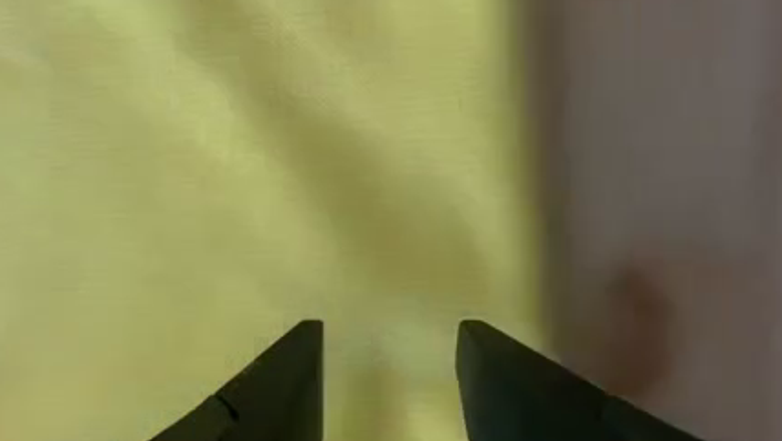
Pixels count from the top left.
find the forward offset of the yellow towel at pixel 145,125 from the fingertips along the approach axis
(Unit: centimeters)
4.8 cm.

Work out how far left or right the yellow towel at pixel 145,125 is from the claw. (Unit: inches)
For the yellow towel at pixel 145,125: 2.3 in left.

